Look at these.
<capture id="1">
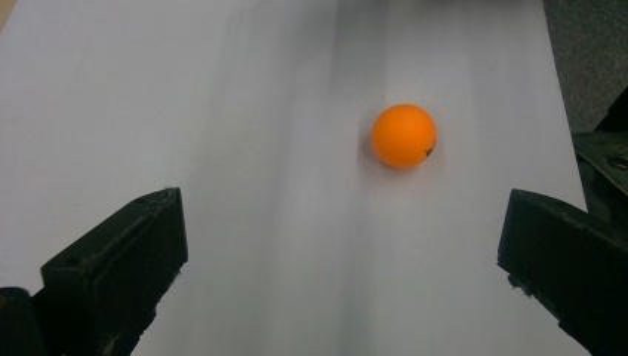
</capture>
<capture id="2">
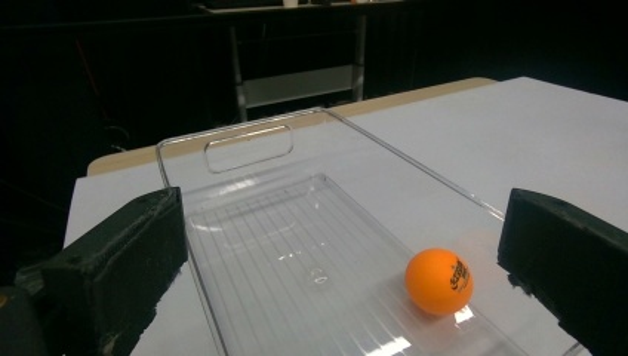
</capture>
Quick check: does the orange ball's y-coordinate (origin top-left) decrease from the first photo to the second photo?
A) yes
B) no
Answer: B)
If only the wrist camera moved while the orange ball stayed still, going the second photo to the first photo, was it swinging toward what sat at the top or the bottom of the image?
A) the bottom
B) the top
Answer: A)
